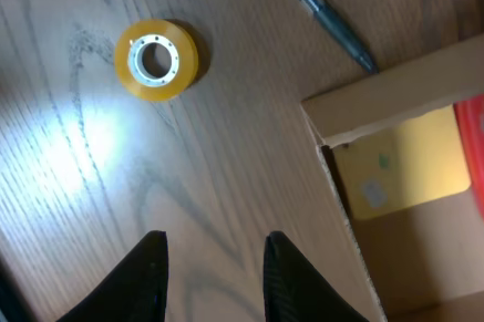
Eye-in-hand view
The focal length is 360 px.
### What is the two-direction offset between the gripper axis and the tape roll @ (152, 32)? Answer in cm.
left by 4.0 centimeters, up by 2.1 centimeters

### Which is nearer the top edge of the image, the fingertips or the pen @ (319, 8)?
the pen @ (319, 8)

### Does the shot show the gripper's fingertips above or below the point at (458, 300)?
above

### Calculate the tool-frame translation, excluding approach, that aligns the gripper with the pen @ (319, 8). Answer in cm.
right by 7.0 centimeters, up by 3.6 centimeters

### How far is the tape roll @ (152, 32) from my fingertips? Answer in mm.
176 millimeters

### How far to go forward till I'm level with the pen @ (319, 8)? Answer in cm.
17.4 centimeters

